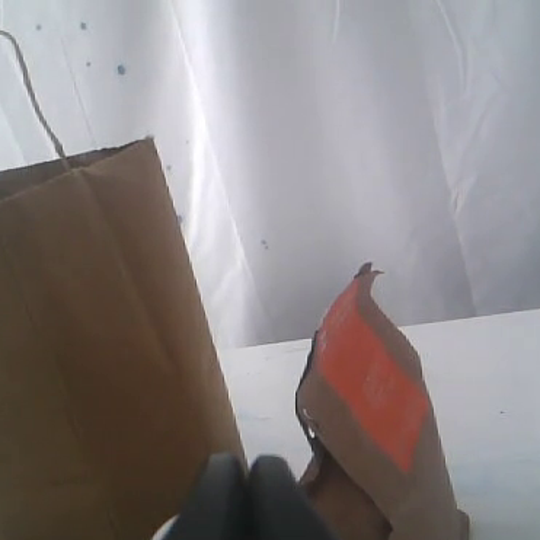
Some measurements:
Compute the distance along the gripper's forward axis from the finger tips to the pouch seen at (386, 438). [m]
About 0.202 m.
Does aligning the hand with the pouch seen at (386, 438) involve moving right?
Yep.
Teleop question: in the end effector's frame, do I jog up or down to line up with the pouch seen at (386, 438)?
Down.
